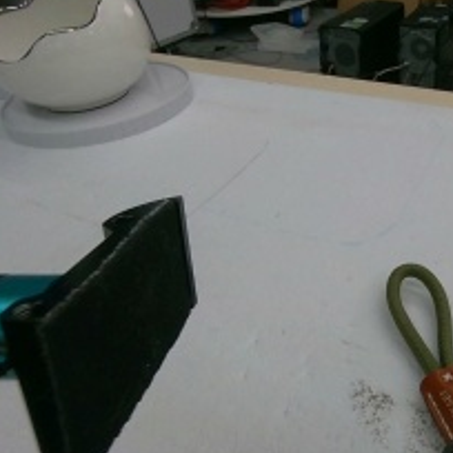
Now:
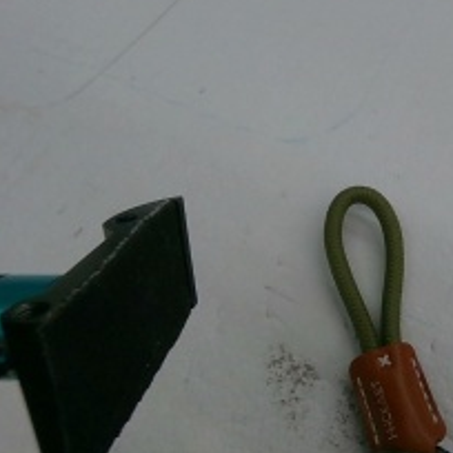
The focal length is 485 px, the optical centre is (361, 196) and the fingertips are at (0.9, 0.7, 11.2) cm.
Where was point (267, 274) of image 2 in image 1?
[343, 333]
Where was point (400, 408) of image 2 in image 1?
out of view
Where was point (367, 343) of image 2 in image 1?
[430, 368]
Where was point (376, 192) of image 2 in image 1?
[422, 266]
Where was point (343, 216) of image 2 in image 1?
[399, 284]
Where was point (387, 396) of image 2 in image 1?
out of view
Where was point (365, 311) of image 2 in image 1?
[425, 347]
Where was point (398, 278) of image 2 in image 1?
[448, 324]
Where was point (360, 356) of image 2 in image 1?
[427, 376]
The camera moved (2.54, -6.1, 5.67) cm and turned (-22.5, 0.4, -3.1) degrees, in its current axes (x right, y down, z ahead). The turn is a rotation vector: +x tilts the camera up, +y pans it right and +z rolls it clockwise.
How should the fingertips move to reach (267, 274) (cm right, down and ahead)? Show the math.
In image 1: (343, 333)
Lens distortion: small
With the camera's turn undone = (343, 333) rotated by (22.5, -0.4, 3.1) degrees = (338, 138)
Disparity in y = 138 - 274 = -136 px
Pixels from centre = 138 - 196 = -58 px
Depth = (focal length × move down - pixels from centre × move ahead) / disparity = (485 × (-6.1) - (-58) × 5.67) / (-136) = (-2958.5 - (-328.86)) / (-136) = -2629.64 / (-136) = 19.3 cm
Right of the camera = (x - centre x) × depth / focal length = (267 - 361) × 19.3 / 485 = -3.7 cm
Down from the camera = (y - centre y) × depth / focal length = (274 - 196) × 19.3 / 485 = 3.1 cm
From the fingertips = (right, down, depth) - fingertips = (-3.7, 3.1, 19.3) - (0.9, 0.7, 11.2) = (-4.6, 2.4, 8.1) cm
Between the fingers? no
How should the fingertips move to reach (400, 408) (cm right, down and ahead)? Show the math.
In image 1: out of view, so can't triangulate
Depth ≈ 15.3 cm
Right of the camera = (x - centre x) × depth / focal length = (400 - 361) × 15.3 / 485 = 1.2 cm
Down from the camera = (y - centre y) × depth / focal length = (408 - 196) × 15.3 / 485 = 6.7 cm
From the fingertips = (right, down, depth) - fingertips = (1.2, 6.7, 15.3) - (0.9, 0.7, 11.2) = (0.3, 6.0, 4.1) cm
Between the fingers? no
